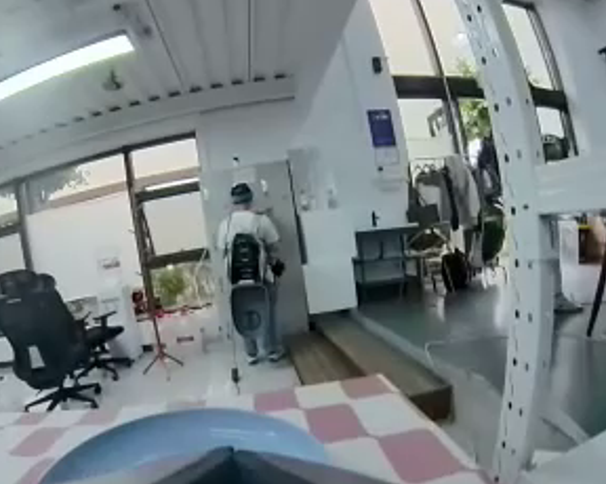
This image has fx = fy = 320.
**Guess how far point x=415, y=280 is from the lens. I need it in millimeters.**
approximately 3685mm

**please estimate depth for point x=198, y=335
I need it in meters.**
approximately 2.999m

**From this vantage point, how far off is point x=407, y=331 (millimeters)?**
approximately 2235mm

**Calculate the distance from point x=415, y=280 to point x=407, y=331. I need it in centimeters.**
approximately 156.3cm

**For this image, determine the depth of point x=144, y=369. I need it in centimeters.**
approximately 264.5cm

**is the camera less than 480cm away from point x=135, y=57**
yes

